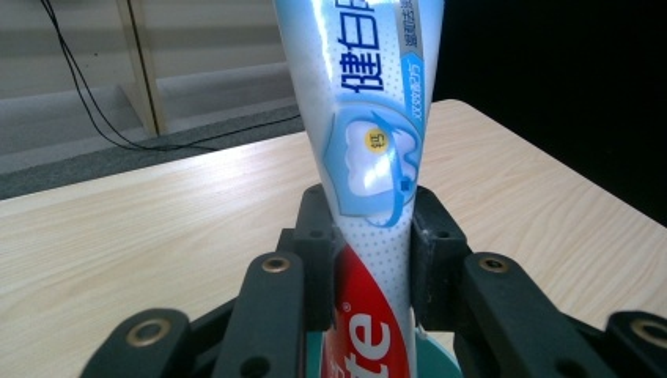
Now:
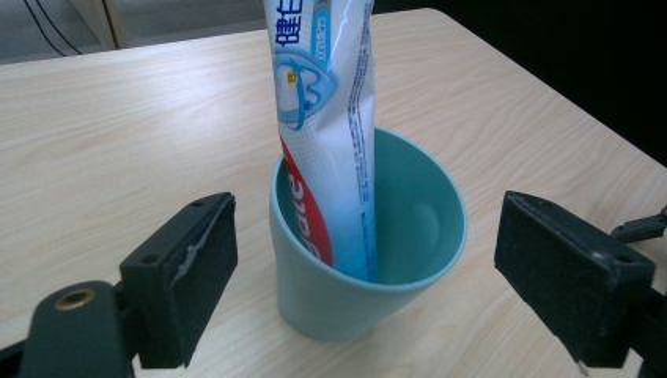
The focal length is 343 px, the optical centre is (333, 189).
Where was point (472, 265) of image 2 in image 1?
out of view
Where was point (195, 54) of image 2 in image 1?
[207, 170]
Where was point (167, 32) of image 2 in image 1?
[203, 112]
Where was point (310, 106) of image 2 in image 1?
moved
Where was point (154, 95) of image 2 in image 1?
[158, 222]
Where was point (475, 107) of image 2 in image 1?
[509, 215]
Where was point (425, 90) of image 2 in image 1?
[451, 197]
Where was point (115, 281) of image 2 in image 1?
out of view
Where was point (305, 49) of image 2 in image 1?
moved
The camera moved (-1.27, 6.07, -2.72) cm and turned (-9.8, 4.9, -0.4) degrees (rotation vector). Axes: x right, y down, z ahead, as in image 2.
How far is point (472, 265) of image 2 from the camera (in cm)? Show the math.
In image 1: out of view, so can't triangulate
Estimated depth ≈ 25.9 cm
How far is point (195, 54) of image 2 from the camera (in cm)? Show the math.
In image 1: (207, 170)
Lens distortion: small
Without the rotation = (207, 170) rotated by (9.8, -4.9, 0.4) degrees = (169, 107)
Disparity in y = 107 - 54 = 53 px
Pixels from centre = 107 - 189 = -82 px
Depth = (focal length * move down - pixels from centre * move ahead) / disparity = (343 * 6.07 - (-82) * (-2.72)) / 53 = (2082.01 - 223.04) / 53 = 1858.97 / 53 = 35.1 cm
